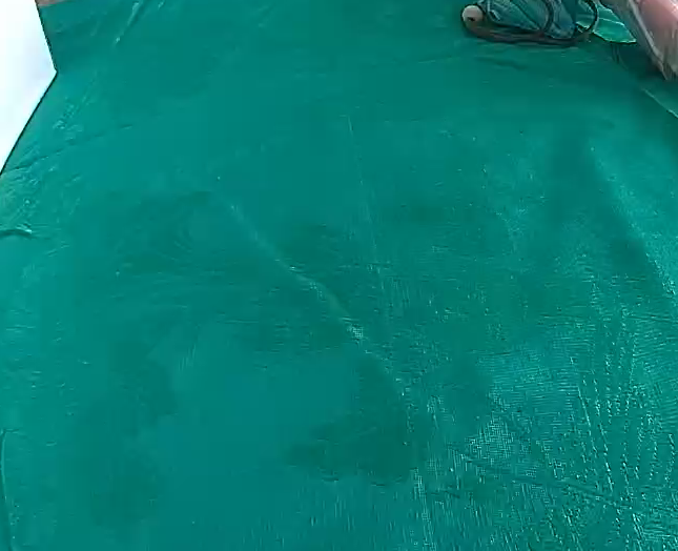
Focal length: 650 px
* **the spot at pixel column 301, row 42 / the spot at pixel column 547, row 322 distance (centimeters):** 20.5
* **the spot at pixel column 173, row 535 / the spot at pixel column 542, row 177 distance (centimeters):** 14.8
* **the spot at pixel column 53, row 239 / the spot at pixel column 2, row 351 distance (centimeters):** 5.0
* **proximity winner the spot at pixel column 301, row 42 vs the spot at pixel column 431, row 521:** spot at pixel column 431, row 521
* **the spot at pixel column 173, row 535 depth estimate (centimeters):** 12.3
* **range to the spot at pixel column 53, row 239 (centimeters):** 20.9
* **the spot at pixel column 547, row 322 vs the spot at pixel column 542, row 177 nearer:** spot at pixel column 547, row 322
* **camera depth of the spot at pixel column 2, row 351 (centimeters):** 17.2
